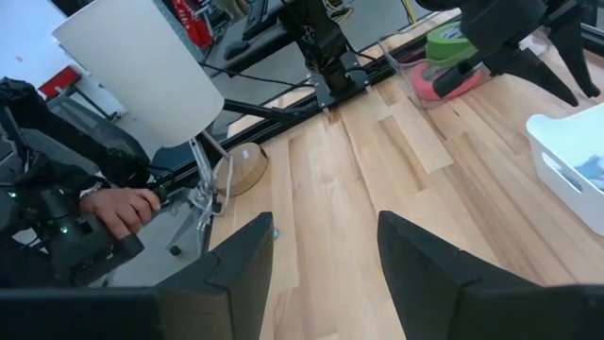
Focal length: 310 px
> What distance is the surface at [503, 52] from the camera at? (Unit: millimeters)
287
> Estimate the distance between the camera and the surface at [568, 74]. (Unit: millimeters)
459
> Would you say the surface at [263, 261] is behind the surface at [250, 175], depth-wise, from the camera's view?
No
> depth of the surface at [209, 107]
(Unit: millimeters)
578
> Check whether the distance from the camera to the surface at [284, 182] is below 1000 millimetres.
Yes
